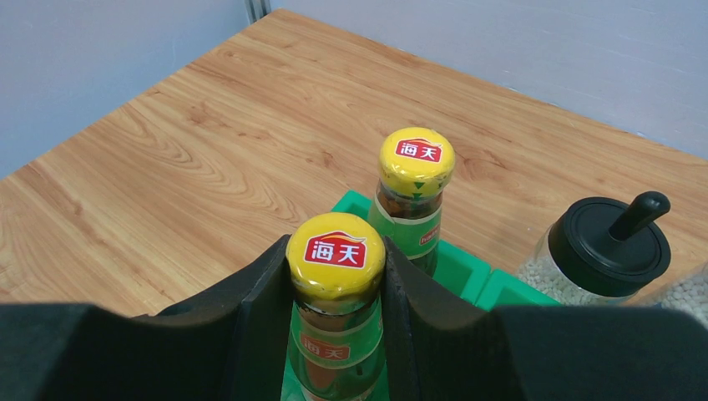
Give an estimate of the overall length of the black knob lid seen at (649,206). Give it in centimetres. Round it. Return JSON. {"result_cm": 4}
